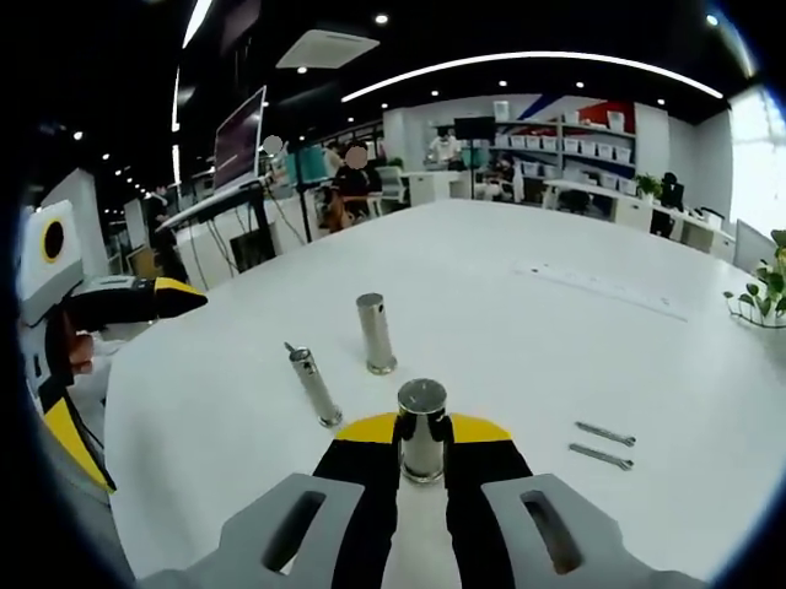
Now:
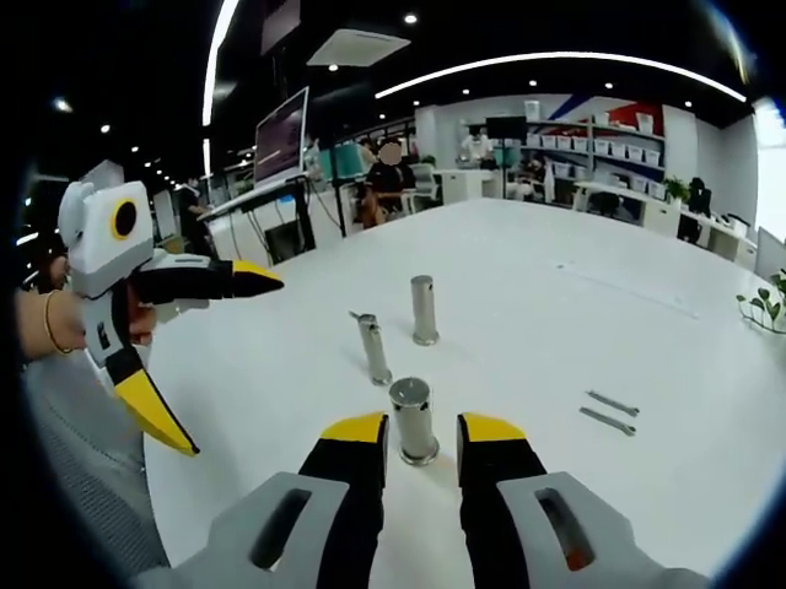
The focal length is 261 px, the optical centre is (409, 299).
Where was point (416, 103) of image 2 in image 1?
[385, 106]
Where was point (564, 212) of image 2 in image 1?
[534, 211]
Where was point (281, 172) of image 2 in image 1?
[238, 178]
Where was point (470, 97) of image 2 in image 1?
[439, 98]
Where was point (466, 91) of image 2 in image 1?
[435, 92]
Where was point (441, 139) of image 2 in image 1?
[409, 141]
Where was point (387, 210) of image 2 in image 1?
[353, 214]
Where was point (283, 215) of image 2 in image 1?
[245, 223]
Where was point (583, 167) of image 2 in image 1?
[553, 166]
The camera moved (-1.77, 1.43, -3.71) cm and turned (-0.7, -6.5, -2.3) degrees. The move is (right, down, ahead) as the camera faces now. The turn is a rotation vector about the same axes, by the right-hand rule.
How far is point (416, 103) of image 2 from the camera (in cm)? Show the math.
In image 1: (385, 106)
Lens distortion: too large to triangulate
Depth ~ 471.1 cm
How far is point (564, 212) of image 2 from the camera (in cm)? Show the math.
In image 1: (534, 211)
Lens distortion: too large to triangulate
Depth ~ 73.4 cm
